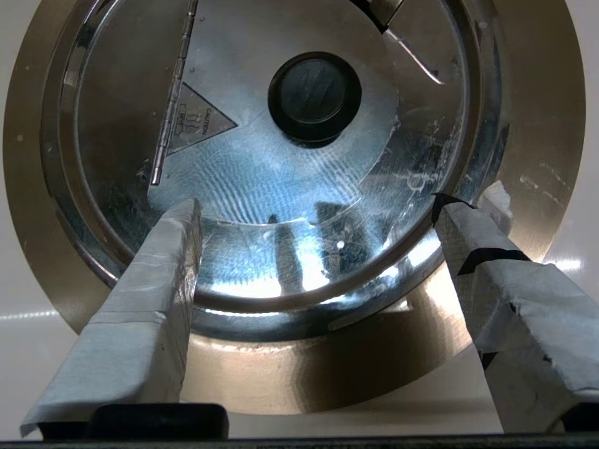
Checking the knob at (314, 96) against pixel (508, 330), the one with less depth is pixel (508, 330).
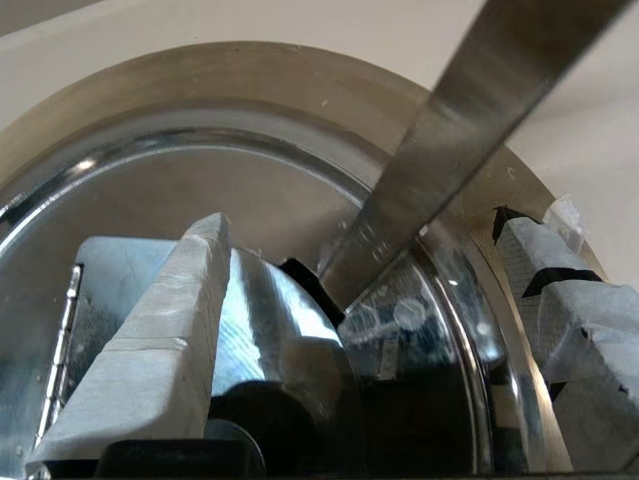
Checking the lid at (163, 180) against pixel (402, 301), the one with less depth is pixel (402, 301).
